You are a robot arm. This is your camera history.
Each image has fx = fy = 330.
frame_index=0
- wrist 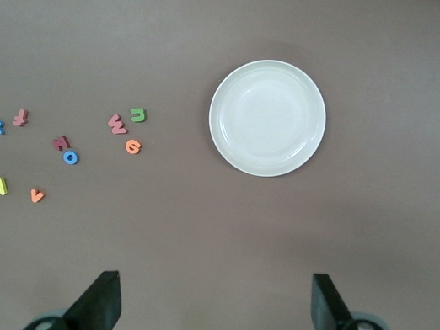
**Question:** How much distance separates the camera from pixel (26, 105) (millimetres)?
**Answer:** 617 millimeters

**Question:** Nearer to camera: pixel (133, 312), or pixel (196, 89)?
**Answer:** pixel (196, 89)

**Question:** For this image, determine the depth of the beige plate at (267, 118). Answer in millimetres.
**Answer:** 570 millimeters

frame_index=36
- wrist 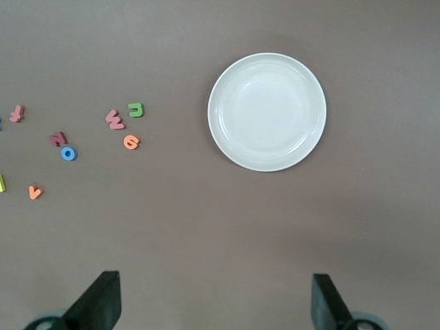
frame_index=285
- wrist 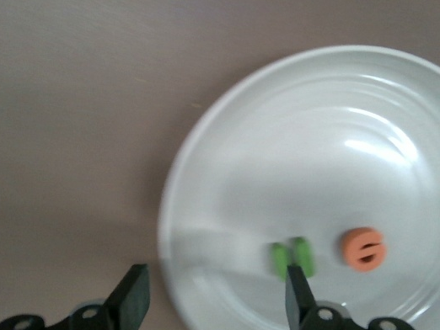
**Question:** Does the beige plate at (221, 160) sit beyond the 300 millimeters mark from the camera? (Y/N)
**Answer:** N

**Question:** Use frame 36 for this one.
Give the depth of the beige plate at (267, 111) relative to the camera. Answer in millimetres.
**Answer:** 561 millimeters

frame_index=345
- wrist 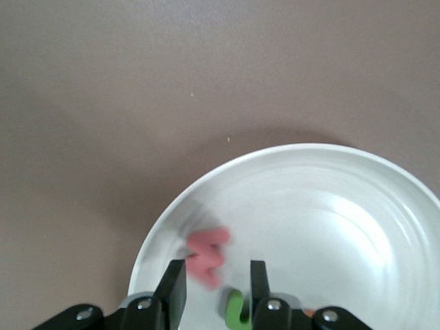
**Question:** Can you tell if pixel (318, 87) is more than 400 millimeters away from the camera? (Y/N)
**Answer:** N

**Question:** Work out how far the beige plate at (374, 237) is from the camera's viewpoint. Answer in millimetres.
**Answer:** 194 millimeters

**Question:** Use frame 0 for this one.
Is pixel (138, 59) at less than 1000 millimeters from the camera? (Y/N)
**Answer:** Y

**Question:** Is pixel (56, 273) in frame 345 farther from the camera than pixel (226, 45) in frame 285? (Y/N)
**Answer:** Y

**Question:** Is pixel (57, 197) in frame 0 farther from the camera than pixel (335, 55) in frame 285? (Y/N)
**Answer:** Y

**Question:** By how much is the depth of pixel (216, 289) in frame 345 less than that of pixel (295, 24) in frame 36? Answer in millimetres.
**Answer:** 328 millimeters

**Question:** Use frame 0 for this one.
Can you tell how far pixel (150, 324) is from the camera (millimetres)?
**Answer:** 686 millimeters

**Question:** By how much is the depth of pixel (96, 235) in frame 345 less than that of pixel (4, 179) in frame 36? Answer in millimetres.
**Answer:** 440 millimeters

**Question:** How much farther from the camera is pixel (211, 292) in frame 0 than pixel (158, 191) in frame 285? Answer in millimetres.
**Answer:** 462 millimeters

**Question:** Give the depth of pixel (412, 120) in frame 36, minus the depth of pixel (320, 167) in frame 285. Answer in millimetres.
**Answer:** 356 millimeters

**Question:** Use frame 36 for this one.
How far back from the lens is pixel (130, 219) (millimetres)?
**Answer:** 639 millimeters

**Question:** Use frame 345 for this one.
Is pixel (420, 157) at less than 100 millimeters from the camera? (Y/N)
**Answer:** N

